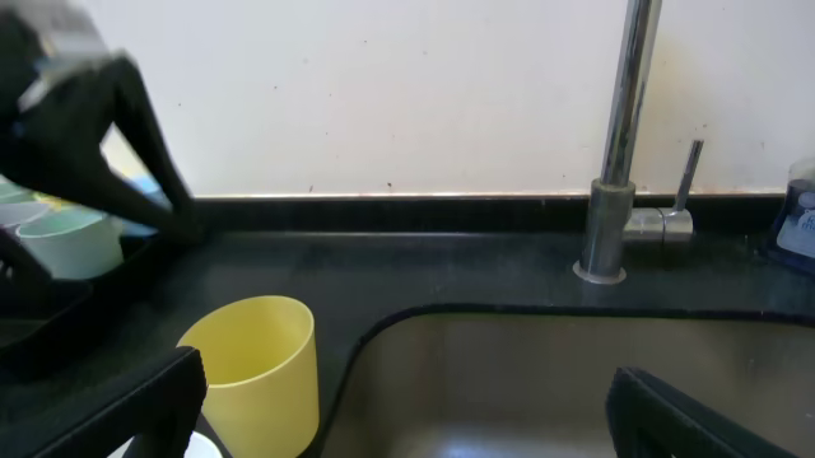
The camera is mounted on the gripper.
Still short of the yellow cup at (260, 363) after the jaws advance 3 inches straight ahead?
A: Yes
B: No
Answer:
A: Yes
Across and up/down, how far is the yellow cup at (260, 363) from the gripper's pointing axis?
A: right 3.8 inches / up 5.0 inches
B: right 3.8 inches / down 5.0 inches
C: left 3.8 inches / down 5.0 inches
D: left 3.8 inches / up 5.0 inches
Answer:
C: left 3.8 inches / down 5.0 inches
